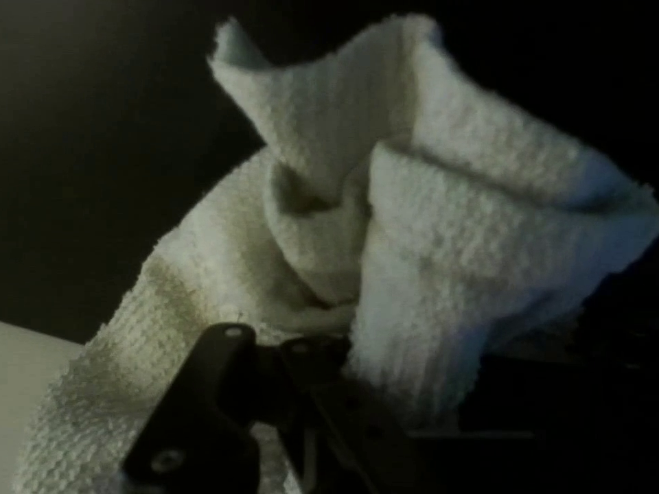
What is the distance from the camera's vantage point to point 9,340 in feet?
0.84

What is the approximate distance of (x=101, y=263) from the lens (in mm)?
219

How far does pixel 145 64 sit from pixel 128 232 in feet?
0.25

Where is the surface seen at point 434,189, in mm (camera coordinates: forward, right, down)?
(111, 23, -12)

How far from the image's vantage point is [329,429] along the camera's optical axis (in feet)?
0.30

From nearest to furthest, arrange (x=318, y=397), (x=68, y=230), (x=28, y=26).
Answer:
(x=318, y=397), (x=28, y=26), (x=68, y=230)

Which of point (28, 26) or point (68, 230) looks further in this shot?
point (68, 230)

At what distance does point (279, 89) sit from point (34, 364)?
0.22 metres

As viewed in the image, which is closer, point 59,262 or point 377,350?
point 377,350

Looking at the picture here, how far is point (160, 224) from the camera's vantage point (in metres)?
0.19

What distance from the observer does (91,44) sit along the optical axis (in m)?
0.15

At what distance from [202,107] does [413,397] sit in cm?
10.4

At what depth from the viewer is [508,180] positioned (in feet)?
0.37

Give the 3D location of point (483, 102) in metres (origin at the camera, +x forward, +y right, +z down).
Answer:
(0.110, 0.033, -0.031)

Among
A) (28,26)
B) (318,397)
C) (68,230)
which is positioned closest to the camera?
(318,397)

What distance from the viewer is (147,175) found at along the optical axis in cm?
17.8

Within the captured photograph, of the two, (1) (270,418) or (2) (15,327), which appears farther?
(2) (15,327)

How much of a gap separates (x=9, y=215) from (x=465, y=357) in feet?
0.64

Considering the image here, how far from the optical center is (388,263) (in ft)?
0.39

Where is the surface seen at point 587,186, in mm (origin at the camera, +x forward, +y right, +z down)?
(114, 57, -13)

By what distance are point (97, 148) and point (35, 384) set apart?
0.14 meters

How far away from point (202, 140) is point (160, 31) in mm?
35

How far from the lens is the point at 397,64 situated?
0.12m
